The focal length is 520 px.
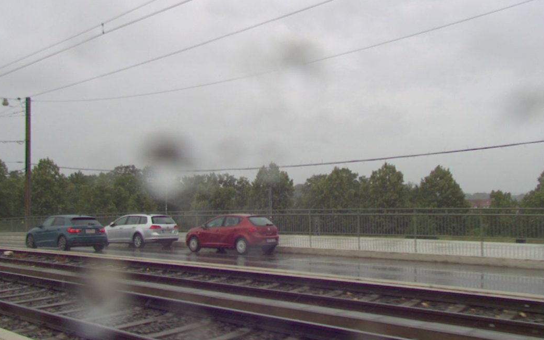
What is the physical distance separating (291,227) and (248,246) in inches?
287

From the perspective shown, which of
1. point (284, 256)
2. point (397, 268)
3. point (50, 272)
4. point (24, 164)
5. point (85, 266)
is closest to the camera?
point (50, 272)

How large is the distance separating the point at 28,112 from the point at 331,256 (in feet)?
117

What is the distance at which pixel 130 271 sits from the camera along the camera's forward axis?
12.1m

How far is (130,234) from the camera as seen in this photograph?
22.3m

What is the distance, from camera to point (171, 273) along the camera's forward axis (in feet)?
37.7

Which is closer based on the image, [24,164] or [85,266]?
[85,266]

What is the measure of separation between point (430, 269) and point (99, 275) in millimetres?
10005

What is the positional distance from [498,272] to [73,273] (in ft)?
37.0

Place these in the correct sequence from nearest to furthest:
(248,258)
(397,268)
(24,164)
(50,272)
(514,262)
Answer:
(50,272)
(514,262)
(397,268)
(248,258)
(24,164)

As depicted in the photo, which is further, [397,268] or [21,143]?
[21,143]

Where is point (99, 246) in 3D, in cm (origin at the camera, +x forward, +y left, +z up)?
(1853, 628, -272)

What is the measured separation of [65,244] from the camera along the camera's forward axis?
62.4ft

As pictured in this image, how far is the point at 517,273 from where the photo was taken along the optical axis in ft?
47.2

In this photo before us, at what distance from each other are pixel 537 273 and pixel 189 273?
9419 mm

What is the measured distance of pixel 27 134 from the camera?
43.8 m

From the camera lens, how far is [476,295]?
19.2 meters

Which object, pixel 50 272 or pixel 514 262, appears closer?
pixel 50 272

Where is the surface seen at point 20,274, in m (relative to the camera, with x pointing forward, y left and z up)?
(10.74, 5.34, -2.15)

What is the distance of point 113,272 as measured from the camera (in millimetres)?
11999

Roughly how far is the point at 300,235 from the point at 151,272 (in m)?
13.5

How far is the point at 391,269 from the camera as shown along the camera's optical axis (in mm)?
16737

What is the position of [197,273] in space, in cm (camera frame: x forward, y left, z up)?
(1099, 160, -216)
